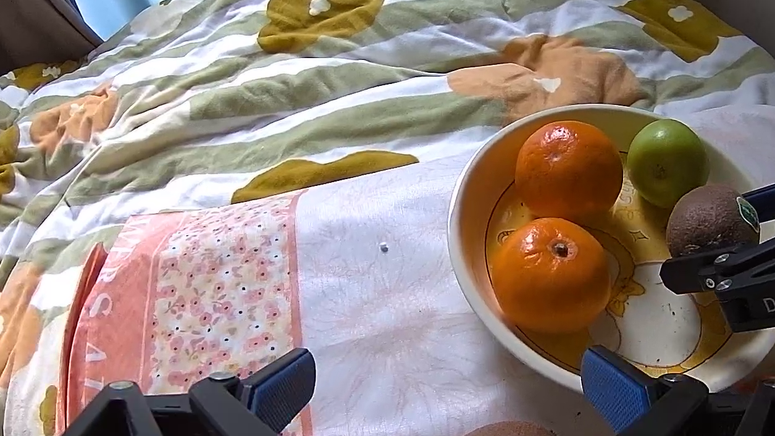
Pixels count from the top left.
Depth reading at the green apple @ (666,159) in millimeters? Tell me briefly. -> In camera coordinates, the green apple @ (666,159) has a depth of 239 millimeters.
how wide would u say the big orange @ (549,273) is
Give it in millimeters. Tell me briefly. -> The width of the big orange @ (549,273) is 55 millimeters.
